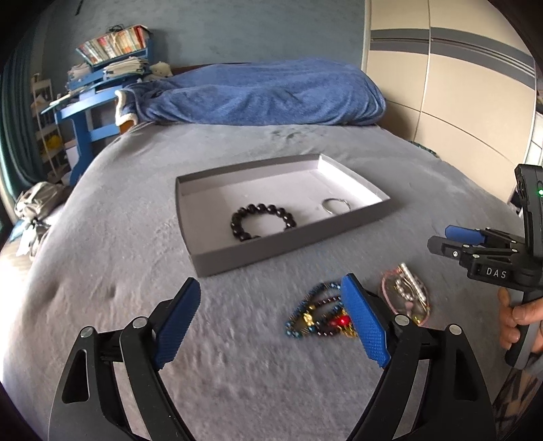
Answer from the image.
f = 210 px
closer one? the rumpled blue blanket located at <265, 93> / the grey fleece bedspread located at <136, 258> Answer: the grey fleece bedspread
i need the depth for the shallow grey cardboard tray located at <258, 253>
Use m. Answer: 0.217 meters
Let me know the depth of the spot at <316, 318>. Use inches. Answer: 7.0 inches
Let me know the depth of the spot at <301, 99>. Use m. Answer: 0.898 meters
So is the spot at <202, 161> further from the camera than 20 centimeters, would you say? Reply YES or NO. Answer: YES
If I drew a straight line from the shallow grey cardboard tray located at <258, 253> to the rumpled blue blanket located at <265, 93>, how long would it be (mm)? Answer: 898 millimeters
